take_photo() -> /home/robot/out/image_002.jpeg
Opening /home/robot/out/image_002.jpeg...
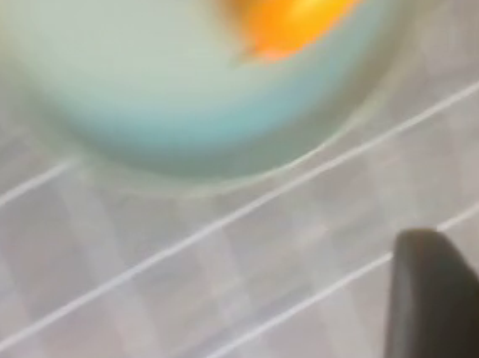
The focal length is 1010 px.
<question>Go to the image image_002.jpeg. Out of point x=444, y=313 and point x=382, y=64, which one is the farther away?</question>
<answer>point x=382, y=64</answer>
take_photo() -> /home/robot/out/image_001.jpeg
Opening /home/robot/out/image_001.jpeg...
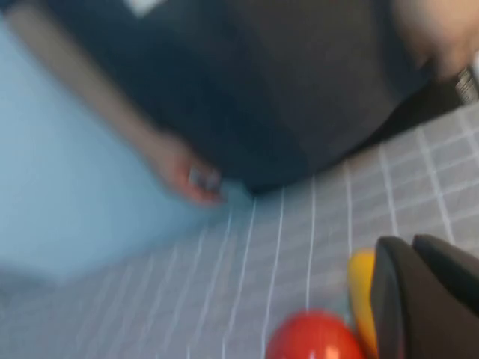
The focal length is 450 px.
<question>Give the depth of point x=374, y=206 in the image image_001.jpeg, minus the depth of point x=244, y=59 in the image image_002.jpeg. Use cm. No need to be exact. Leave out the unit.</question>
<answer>11</answer>
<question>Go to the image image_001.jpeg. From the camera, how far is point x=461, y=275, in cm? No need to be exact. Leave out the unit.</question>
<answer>9</answer>
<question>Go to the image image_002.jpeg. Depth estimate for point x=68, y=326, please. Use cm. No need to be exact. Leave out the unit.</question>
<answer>39</answer>
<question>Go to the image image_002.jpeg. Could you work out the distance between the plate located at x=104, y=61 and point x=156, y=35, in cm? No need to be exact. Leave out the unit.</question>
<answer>2</answer>
